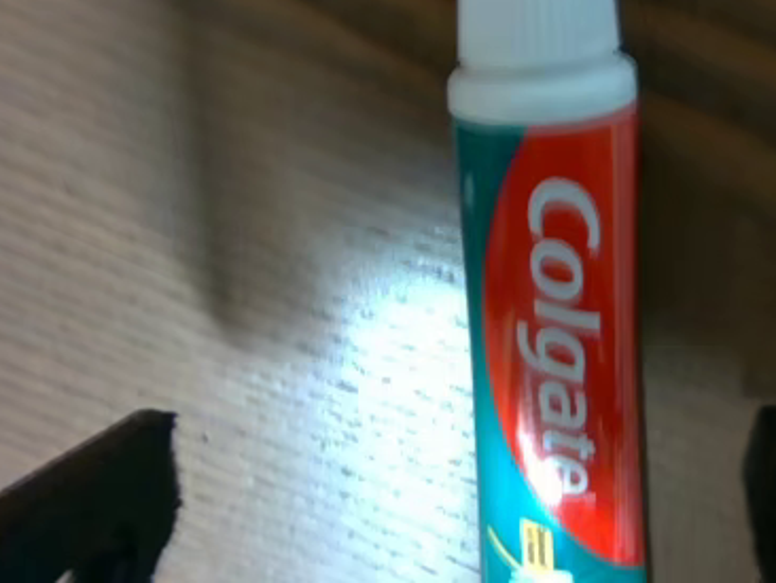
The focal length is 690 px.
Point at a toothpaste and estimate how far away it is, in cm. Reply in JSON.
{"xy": [543, 81], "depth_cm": 7.6}
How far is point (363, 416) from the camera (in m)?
0.11
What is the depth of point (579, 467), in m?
0.08
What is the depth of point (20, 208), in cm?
10.6
